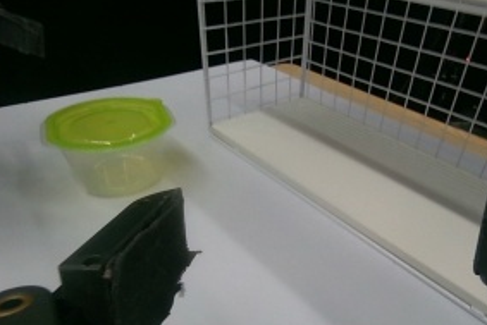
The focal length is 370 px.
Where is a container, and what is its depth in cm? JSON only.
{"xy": [105, 131], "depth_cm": 31.8}
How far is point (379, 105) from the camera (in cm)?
52.7
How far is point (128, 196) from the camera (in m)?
0.35
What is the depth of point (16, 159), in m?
0.39
